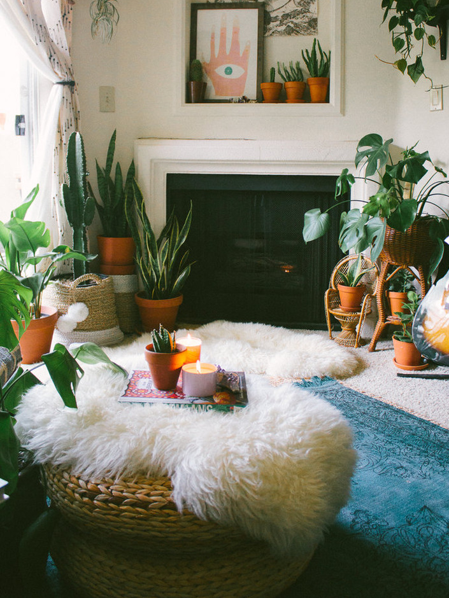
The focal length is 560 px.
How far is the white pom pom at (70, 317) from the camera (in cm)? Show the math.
Edge pixels: (59, 331), (85, 304)
True size ~ 17.3 cm
Size in the image = sqrt((85 - 59)**2 + (331 - 304)**2) = 37 px
Distance from the camera = focal length * true size / size in the image = 560 * 17.3 / 37 = 261.8 cm
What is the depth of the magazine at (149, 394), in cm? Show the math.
Edge pixels: (123, 390), (246, 391)
True size ~ 30.5 cm
Size in the image = sqrt((246 - 123)**2 + (391 - 390)**2) = 123 px
Distance from the camera = focal length * true size / size in the image = 560 * 30.5 / 123 = 138.9 cm
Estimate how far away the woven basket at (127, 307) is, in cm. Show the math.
Edge pixels: (124, 274), (131, 333)
True size ~ 32.7 cm
Size in the image = sqrt((131 - 124)**2 + (333 - 274)**2) = 59 px
Distance from the camera = focal length * true size / size in the image = 560 * 32.7 / 59 = 310.4 cm
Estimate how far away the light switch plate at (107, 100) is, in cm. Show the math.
Edge pixels: (106, 86), (107, 112)
True size ~ 15.4 cm
Size in the image = sqrt((107 - 106)**2 + (112 - 86)**2) = 26 px
Distance from the camera = focal length * true size / size in the image = 560 * 15.4 / 26 = 331.7 cm
